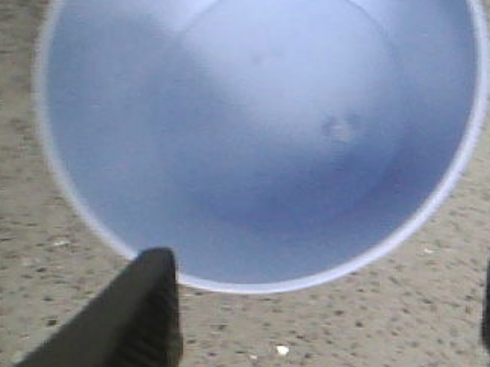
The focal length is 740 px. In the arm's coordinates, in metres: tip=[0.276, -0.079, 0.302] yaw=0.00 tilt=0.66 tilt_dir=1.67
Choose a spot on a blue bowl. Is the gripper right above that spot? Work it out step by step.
Blue bowl: pixel (262, 65)
Spot straight below the gripper: (376, 307)
Gap right in the picture: about -0.044 m
Gap up in the picture: about 0.102 m
Picture right, in the arm's axes = (cos(yaw), sin(yaw)) = (cos(0.00), sin(0.00)) = (1.000, 0.000)
Picture up, in the arm's axes = (-sin(yaw), cos(yaw)) = (0.000, 1.000)
Move = gap right * picture right + gap up * picture up = -0.044 * (1.000, 0.000) + 0.102 * (0.000, 1.000) = (-0.044, 0.102) m
New position = tip + move = (0.276, -0.079) + (-0.044, 0.102) = (0.232, 0.023) m
Length of the move = sqrt((-0.044)^2 + 0.102^2) = 0.111 m
Lined up (within 0.02 m)? 0.111 >= 0.02, so no
